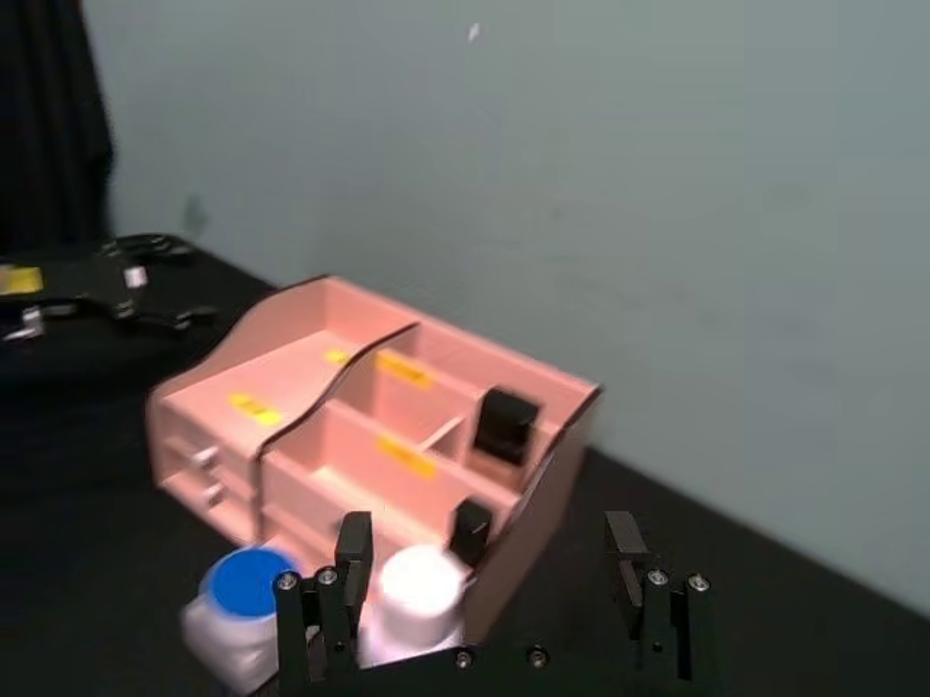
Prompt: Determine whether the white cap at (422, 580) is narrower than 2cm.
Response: No

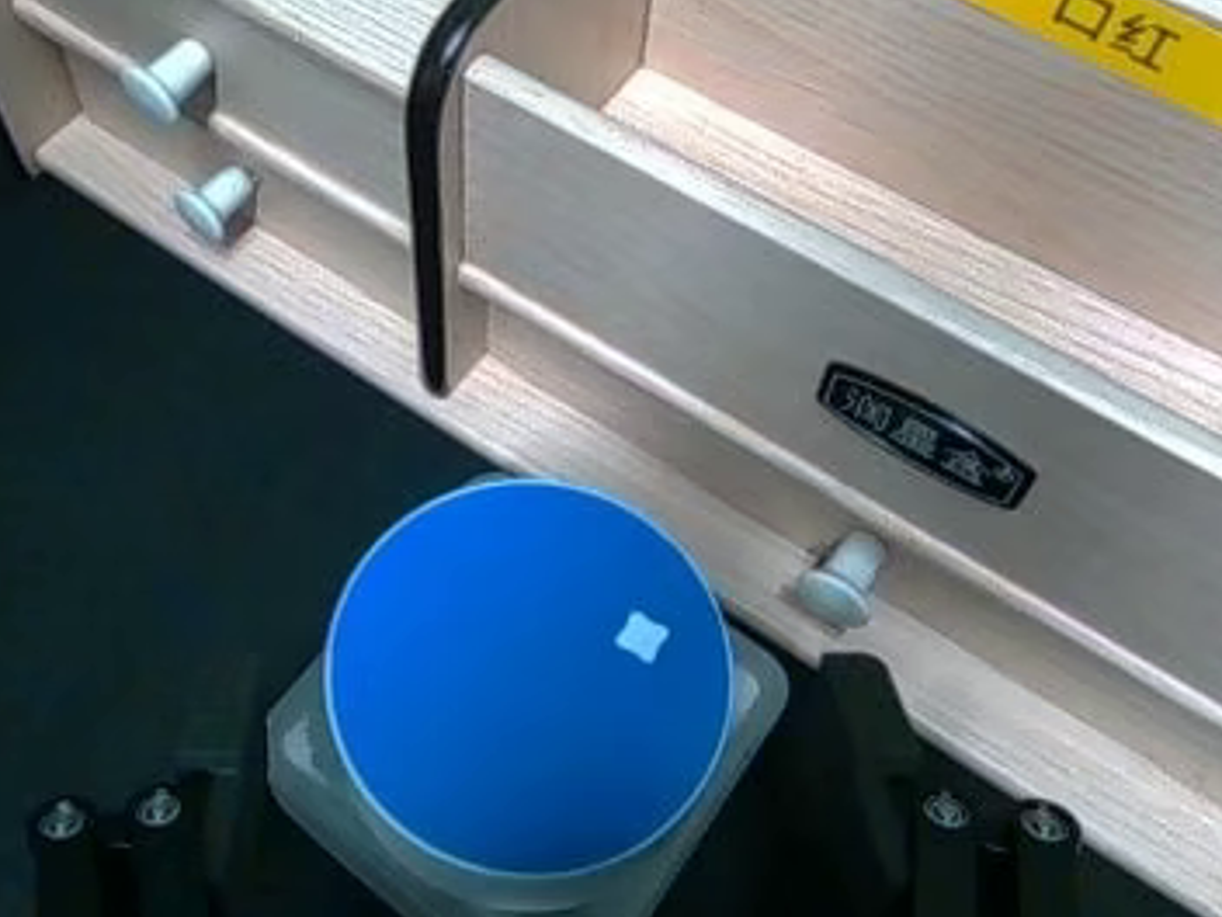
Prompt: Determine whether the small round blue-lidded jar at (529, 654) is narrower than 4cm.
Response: No

